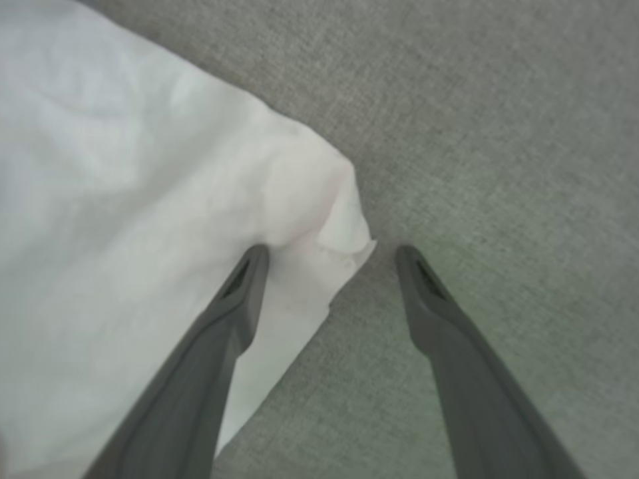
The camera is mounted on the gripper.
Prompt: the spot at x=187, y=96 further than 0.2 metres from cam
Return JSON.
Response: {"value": false}

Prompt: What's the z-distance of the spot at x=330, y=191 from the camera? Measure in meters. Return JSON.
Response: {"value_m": 0.092}

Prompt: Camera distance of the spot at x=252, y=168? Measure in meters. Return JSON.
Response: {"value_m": 0.090}

